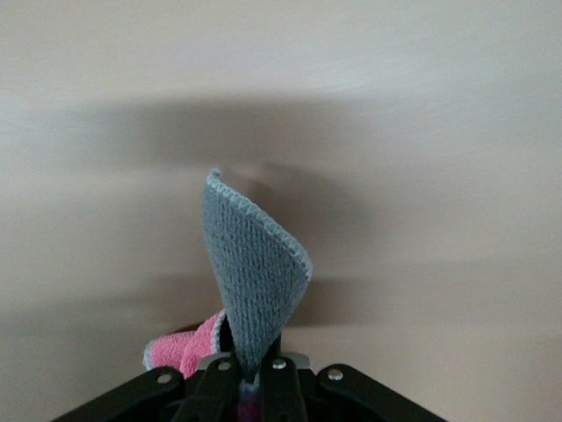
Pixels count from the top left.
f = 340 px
Input: Depth to the point at <486, 28>, please. Use cm.
Output: 14.6 centimeters
Input: Distance of the point at <420, 36> from the lens, in cm?
Output: 14.8 centimeters
Input: How far do you reckon the point at <486, 28> is from the point at <420, 36>, in cm?
Output: 2.8 centimeters
Input: Work out how far the point at <392, 176> is from the camera's viewpoint. Use cm.
Output: 16.7 centimeters
Input: what is the distance from camera to the point at <354, 365> minus the distance to the point at <123, 396>
Use cm.
Output: 9.8 centimeters
Input: What depth would a depth sensor at the camera report for the point at <507, 41>, in cm?
Output: 14.7 centimeters
Input: how far away is the point at <392, 176> from the point at <330, 91>
Use cm.
Output: 5.1 centimeters
Input: Checking: how far is the point at <330, 91> from my camera right now, in cm?
Output: 15.6 centimeters
